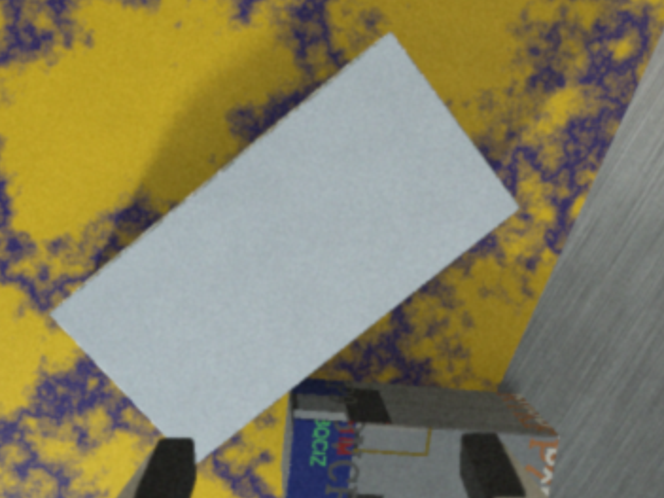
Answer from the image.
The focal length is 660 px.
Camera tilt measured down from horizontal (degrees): 77 deg
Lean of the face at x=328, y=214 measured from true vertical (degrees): 90 deg
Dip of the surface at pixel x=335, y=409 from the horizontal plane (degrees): 90 deg
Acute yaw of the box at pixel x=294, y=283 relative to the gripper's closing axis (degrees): 37 deg
